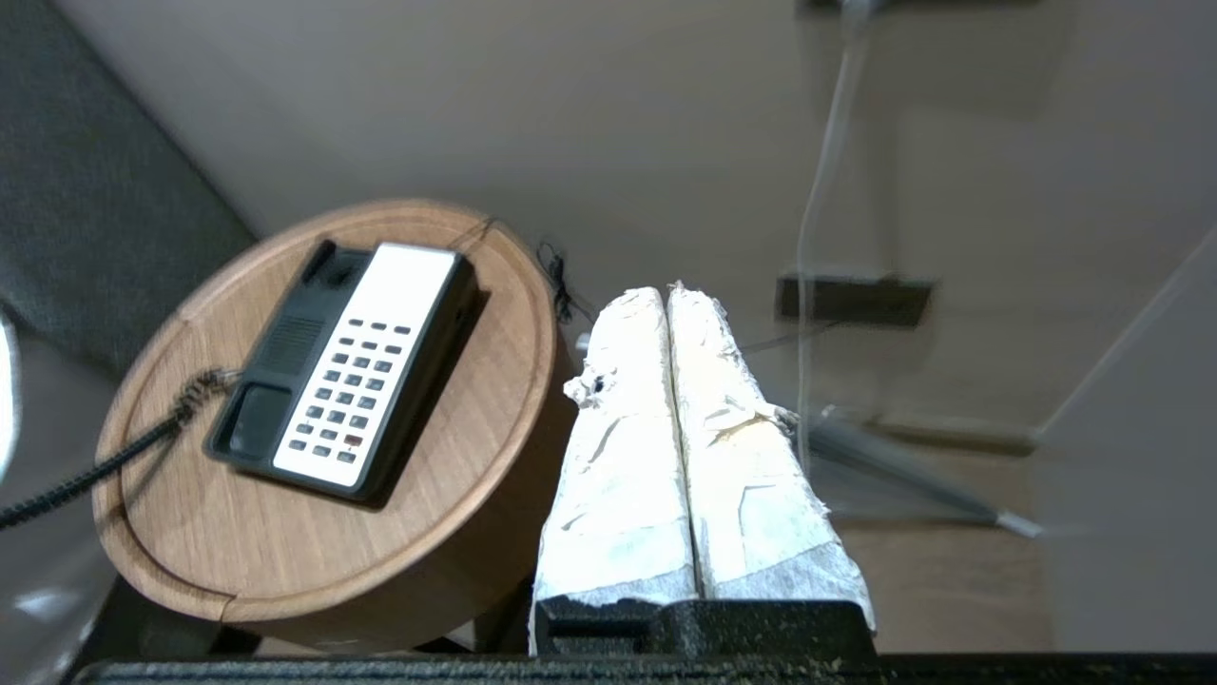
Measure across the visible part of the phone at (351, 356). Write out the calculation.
Real span ≈ 20.8 cm
Edges: (290, 483), (407, 244)
Span in the image = √((407 − 290)² + (483 − 244)²) = 266 px
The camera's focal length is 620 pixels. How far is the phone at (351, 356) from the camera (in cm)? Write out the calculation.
Distance from the camera = focal length × real span ÷ span in the image = 620 × 20.8 ÷ 266 = 48.5 cm
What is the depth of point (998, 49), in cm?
50.0
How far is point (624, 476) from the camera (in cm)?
7.9
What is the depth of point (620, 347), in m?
0.099
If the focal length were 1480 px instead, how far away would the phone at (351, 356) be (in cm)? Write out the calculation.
Distance from the camera = focal length × real span ÷ span in the image = 1480 × 20.8 ÷ 266 = 115.7 cm
